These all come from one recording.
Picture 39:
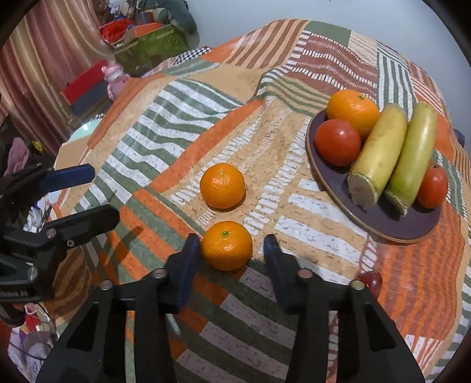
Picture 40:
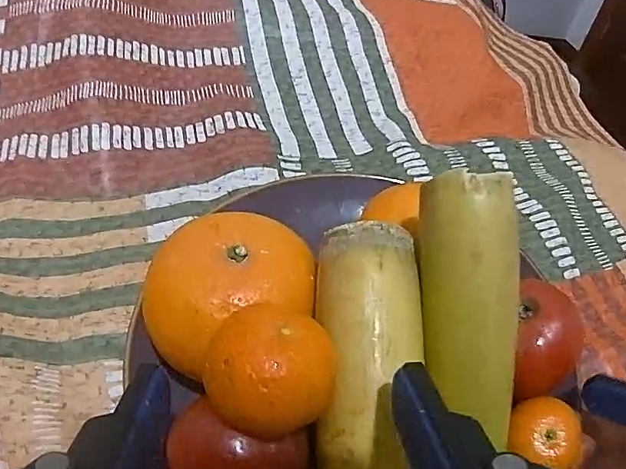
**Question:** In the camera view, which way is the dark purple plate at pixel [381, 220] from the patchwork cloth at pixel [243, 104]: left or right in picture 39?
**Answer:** right

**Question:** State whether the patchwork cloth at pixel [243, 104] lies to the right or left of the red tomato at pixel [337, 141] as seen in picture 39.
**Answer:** left

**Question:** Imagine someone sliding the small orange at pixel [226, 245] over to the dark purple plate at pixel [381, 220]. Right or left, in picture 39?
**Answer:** right

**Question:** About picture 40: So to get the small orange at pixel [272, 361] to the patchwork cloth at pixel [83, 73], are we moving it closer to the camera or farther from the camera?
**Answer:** farther

